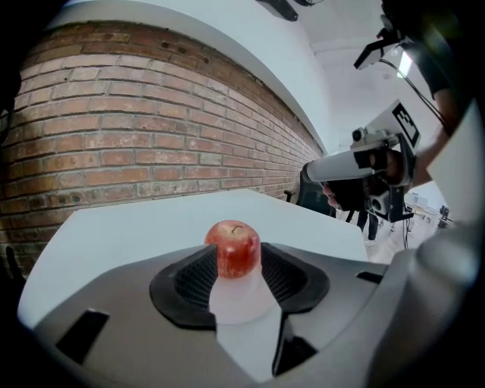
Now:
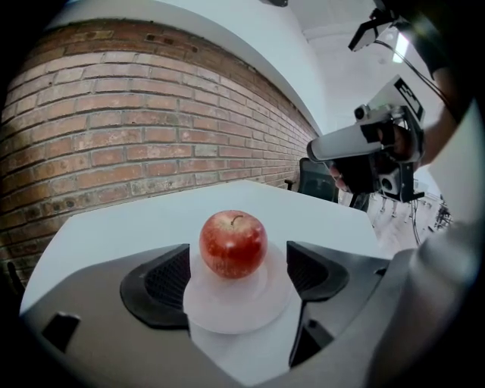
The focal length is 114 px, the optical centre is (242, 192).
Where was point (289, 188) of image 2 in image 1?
[288, 199]
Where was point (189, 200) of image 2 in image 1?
[192, 205]
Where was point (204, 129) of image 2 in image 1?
[211, 139]
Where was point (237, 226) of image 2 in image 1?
[237, 234]
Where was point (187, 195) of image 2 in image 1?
[190, 200]
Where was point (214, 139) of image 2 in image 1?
[219, 149]
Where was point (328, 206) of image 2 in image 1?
[324, 220]
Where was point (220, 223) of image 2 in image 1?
[222, 231]
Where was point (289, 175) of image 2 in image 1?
[289, 186]
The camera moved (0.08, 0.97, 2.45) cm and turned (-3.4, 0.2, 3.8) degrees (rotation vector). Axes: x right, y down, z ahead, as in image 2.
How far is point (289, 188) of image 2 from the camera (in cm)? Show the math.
Match in image 1: (288, 199)
Lens distortion: small
Corrected for the turn = (288, 199) rotated by (3.4, -0.2, -3.8) degrees = (288, 189)
Parallax in x = 288 - 289 = -1 px, too small to triangulate
Depth by eye ~ 95.0 cm
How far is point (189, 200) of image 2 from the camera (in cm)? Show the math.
Match in image 1: (192, 205)
Lens distortion: small
Corrected for the turn = (192, 205) rotated by (3.4, -0.2, -3.8) degrees = (193, 201)
Parallax in x = 193 - 189 = 4 px, too small to triangulate
Depth by eye ~ 34.7 cm
